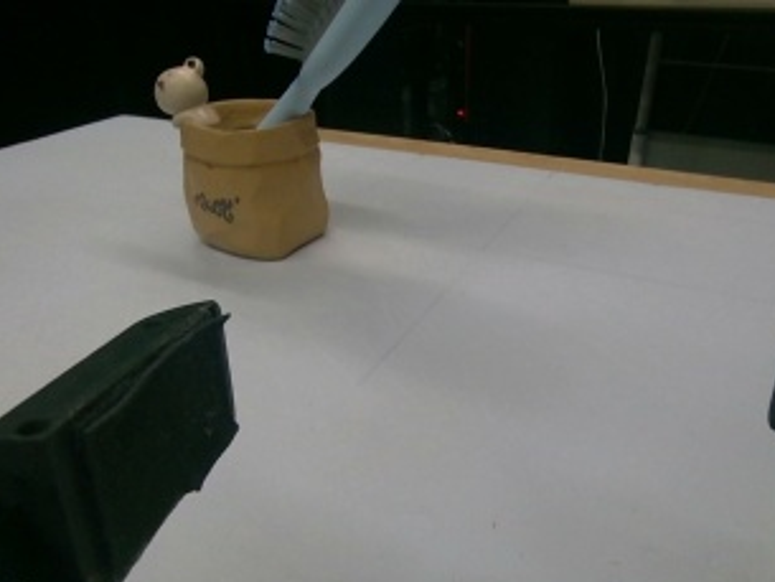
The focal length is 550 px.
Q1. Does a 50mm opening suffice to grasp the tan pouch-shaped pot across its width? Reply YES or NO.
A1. NO

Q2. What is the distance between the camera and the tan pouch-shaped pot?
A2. 298mm

